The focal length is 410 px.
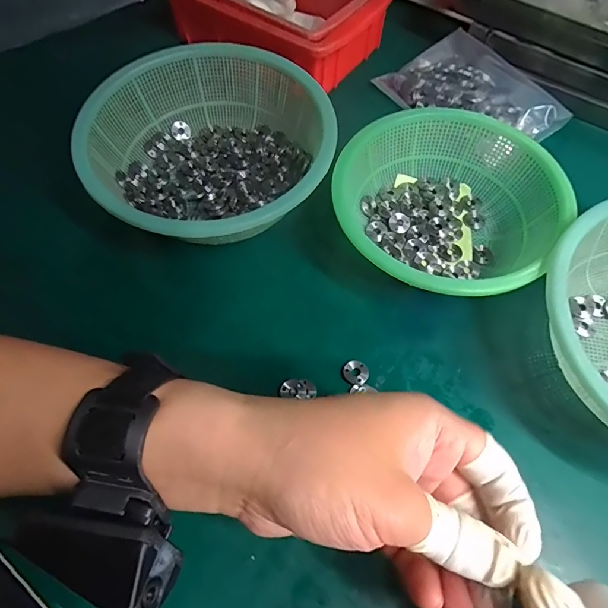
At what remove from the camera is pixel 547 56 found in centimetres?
40.4

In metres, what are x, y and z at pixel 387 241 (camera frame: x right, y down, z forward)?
(0.066, -0.049, 0.327)

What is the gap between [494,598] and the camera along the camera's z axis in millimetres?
170

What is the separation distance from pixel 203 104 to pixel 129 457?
0.320 metres

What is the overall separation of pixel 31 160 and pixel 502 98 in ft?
1.659

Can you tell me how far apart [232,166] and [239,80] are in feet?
0.245

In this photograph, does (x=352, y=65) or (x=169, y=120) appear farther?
(x=352, y=65)

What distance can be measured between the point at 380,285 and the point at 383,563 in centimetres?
18.0

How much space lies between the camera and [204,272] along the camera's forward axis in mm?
344

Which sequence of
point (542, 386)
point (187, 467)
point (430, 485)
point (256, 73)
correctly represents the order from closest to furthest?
point (187, 467), point (430, 485), point (542, 386), point (256, 73)

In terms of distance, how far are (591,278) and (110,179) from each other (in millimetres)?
372

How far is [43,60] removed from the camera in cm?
41.6

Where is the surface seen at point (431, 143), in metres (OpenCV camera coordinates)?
(0.106, -0.133, 0.343)

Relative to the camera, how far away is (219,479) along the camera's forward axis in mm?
168

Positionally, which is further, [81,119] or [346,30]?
[346,30]

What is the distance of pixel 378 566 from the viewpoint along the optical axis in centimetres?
23.1

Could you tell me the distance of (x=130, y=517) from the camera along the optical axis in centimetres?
17.2

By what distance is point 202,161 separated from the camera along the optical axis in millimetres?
363

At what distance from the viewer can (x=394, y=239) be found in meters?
0.327

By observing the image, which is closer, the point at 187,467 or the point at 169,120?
the point at 187,467

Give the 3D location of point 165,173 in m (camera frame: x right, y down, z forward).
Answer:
(-0.119, -0.113, 0.356)

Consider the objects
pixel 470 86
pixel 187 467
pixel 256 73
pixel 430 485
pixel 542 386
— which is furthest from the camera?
pixel 470 86

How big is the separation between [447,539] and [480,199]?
0.275 m
